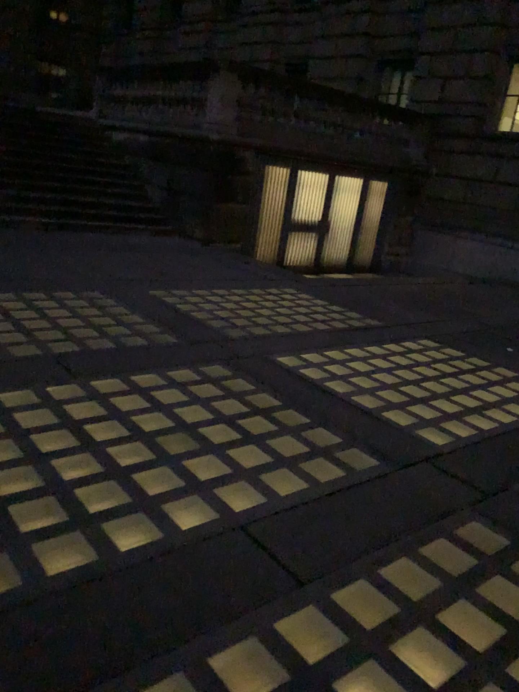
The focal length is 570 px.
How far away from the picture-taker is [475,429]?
3.72 metres

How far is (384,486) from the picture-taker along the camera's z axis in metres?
2.86

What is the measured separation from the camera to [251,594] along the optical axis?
6.56ft

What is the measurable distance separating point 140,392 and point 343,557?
1729mm

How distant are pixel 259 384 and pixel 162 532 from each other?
1822 mm

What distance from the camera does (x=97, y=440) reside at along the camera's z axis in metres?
2.89

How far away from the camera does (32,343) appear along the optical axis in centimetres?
404

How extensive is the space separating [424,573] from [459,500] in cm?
69

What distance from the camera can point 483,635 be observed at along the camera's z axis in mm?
1994

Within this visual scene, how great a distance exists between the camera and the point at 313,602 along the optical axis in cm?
201

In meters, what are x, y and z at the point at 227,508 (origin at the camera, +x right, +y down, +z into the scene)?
(-0.14, 0.74, 2.49)

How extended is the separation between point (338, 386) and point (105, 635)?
2.70m

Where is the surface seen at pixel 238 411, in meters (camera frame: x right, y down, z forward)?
(-0.13, 0.44, 3.50)

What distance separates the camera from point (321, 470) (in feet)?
9.62

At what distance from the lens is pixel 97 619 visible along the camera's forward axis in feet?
5.88

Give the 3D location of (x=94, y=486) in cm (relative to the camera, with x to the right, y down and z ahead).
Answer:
(-72, 65, 250)

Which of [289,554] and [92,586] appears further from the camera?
[289,554]

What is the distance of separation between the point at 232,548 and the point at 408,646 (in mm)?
712

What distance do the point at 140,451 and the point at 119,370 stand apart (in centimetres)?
107
